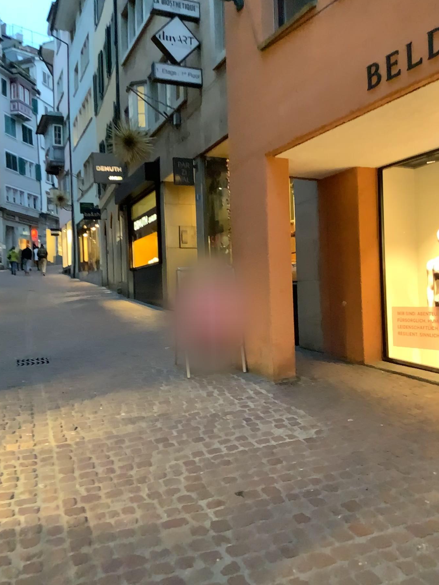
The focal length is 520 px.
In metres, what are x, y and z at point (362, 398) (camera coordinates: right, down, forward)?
(1.18, 0.88, 4.28)

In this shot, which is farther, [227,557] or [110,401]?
[110,401]

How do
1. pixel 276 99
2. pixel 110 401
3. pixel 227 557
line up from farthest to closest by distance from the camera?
pixel 276 99, pixel 110 401, pixel 227 557

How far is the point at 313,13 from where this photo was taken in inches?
169

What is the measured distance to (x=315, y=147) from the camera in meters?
4.66

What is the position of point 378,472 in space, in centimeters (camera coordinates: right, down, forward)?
(91, 102, 295)

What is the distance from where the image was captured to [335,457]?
3.16 m

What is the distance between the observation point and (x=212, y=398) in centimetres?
444

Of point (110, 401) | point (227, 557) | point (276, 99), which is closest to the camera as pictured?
point (227, 557)

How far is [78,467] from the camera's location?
10.1ft

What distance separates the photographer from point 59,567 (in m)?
2.13

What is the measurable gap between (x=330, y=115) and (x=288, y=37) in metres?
1.05

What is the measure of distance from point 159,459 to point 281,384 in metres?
1.94

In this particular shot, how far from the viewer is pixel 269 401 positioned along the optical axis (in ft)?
14.2

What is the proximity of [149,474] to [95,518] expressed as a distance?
508 millimetres

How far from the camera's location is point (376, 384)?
15.3 feet

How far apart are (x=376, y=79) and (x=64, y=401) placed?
353 centimetres

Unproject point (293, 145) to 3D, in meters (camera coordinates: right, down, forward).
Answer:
(0.67, -1.32, 4.63)

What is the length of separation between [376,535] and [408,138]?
127 inches

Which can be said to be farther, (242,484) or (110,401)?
(110,401)

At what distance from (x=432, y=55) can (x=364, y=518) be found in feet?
9.15

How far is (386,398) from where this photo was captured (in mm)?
4246

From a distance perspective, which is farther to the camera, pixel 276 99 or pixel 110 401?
pixel 276 99
